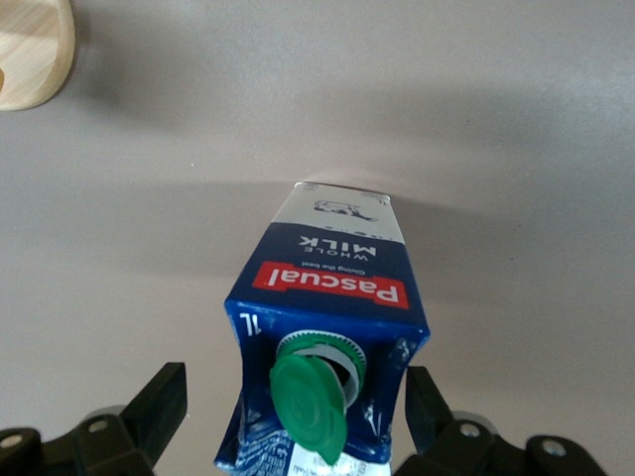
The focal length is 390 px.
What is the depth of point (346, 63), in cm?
27.1
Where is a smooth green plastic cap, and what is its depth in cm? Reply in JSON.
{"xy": [308, 396], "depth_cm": 11.8}
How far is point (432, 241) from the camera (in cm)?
31.4
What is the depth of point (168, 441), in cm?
13.6
